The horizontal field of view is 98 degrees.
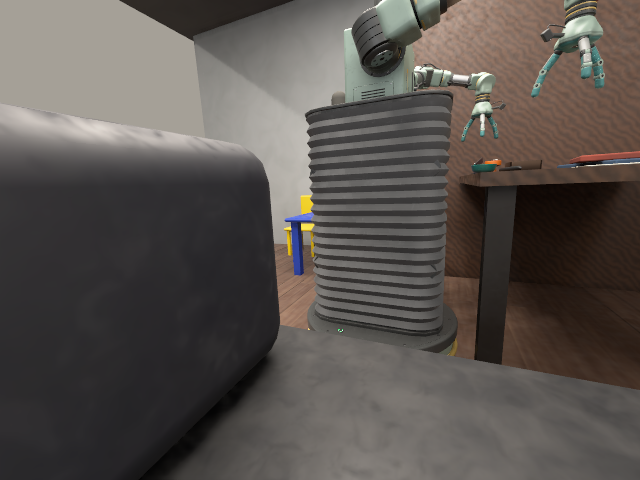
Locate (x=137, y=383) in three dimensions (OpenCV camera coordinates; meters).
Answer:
(-0.124, 0.097, 0.189)

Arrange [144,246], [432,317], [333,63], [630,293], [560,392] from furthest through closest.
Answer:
[333,63] → [630,293] → [432,317] → [560,392] → [144,246]

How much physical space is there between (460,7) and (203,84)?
3.116 meters

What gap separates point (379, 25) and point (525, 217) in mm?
1762

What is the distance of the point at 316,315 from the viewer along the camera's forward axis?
1.031 metres

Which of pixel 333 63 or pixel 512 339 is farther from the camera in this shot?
pixel 333 63

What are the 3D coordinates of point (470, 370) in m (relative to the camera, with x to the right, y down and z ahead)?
(0.179, 0.156, 0.333)

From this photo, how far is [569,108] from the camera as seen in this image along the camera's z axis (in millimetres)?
1669

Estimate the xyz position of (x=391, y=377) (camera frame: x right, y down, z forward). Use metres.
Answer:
(0.084, 0.161, 0.327)

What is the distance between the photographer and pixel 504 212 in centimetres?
82.2

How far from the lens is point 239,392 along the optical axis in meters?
0.315

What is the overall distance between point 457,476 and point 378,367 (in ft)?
0.451

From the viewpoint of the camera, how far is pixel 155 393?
202 mm

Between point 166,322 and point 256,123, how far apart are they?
3645 millimetres

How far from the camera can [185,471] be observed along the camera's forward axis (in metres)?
0.229

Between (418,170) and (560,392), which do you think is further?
(418,170)

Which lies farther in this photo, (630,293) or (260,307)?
(630,293)

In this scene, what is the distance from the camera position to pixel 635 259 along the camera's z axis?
1.682m

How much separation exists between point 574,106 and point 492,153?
0.467 metres

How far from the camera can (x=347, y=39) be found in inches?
31.53

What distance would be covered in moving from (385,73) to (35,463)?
3.011 feet

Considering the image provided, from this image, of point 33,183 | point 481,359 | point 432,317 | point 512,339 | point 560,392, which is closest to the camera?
point 33,183

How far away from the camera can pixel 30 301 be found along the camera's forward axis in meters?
0.138
